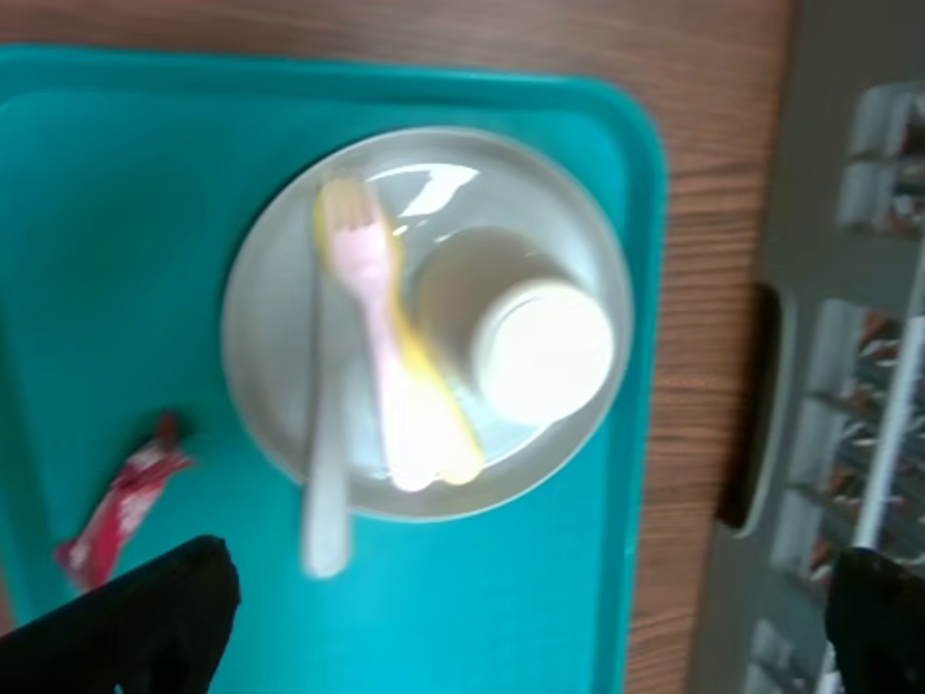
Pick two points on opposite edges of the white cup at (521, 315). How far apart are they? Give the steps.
Physical size: about 5.4 cm
Edges: (461, 379), (562, 273)
Apparent size = sqrt((562 - 461)^2 + (379 - 273)^2) = 146 px
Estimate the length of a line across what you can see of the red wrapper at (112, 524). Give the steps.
Physical size: about 7.8 cm
Edges: (71, 577), (179, 439)
Apparent size = sqrt((179 - 71)^2 + (577 - 439)^2) = 175 px
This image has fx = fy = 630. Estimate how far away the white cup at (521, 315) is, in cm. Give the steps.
Distance = focal length * physical size / apparent size = 630 * 5.4 / 146 = 23.3 cm
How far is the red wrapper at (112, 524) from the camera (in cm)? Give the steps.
Distance = focal length * physical size / apparent size = 630 * 7.8 / 175 = 28.1 cm
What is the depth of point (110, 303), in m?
0.261
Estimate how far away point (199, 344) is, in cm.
27.5
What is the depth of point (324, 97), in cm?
25.8
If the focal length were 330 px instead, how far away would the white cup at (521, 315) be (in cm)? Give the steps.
Distance = focal length * physical size / apparent size = 330 * 5.4 / 146 = 12.2 cm
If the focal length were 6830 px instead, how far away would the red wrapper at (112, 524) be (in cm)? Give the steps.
Distance = focal length * physical size / apparent size = 6830 * 7.8 / 175 = 304.4 cm
